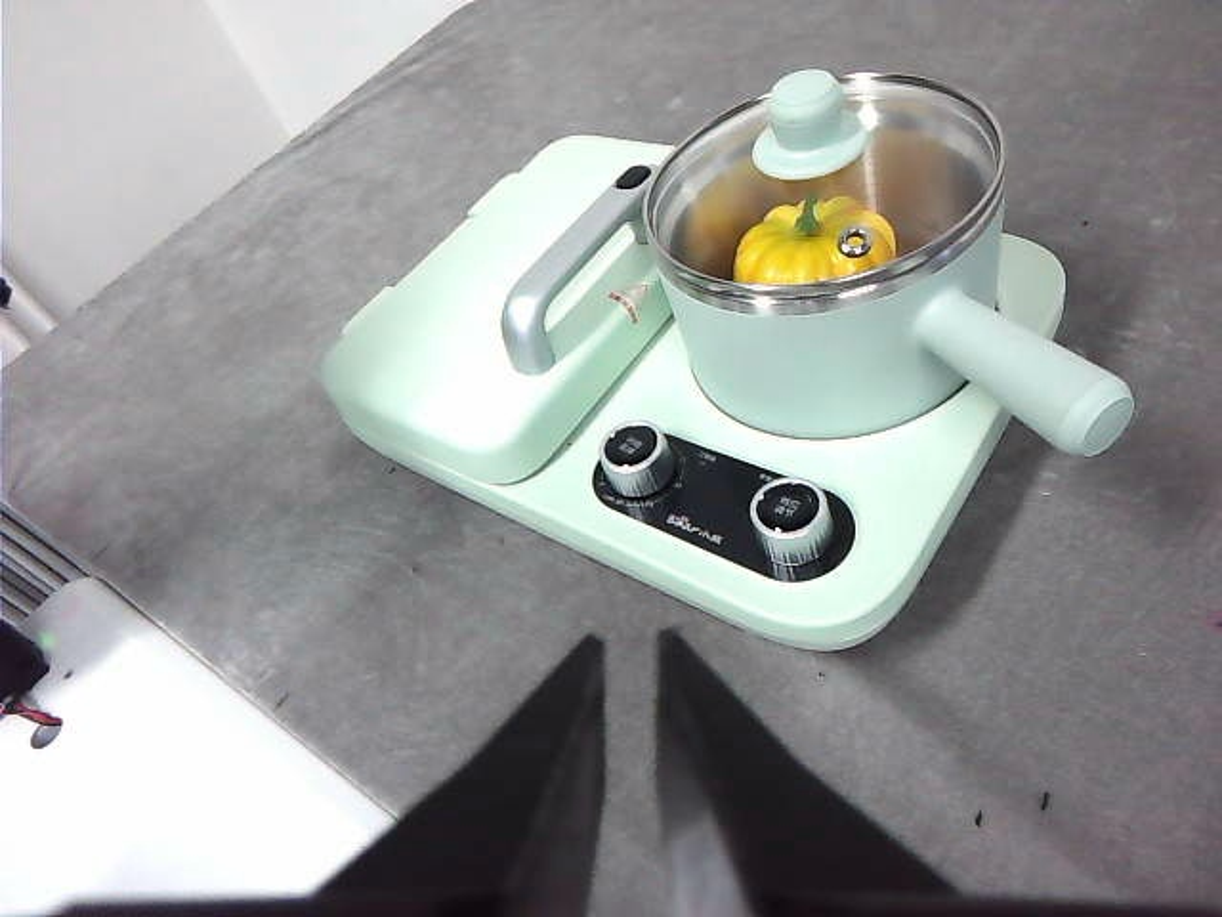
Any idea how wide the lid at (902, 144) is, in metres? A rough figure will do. About 0.10 m.
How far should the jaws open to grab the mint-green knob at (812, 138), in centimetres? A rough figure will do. About 4 cm.
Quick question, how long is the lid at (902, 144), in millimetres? About 157 mm.
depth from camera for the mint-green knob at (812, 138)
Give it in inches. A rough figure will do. About 14 in.
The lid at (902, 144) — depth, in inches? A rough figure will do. About 16 in.
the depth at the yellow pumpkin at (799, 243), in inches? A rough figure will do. About 16 in.
